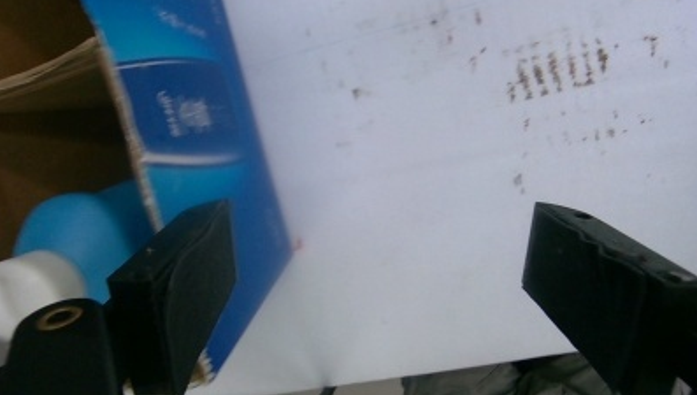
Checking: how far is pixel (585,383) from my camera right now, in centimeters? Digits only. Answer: 48.3
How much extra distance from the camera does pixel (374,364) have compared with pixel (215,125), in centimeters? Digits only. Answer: 12.8
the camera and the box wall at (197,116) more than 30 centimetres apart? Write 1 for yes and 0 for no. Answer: 0
